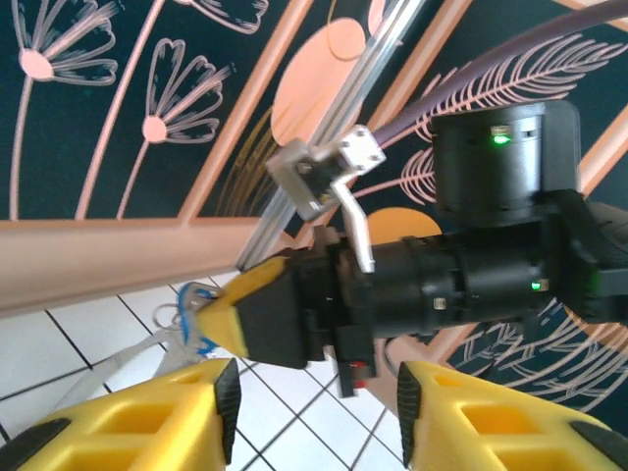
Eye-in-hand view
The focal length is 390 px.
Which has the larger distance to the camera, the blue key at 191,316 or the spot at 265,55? The spot at 265,55.
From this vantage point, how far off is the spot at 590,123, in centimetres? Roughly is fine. Approximately 62 cm.
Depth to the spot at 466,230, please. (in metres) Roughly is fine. Approximately 0.23 m.
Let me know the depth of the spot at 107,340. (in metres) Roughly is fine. Approximately 0.48 m.
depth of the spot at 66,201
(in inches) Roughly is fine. Approximately 17 in.
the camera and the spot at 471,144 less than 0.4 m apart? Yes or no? Yes.
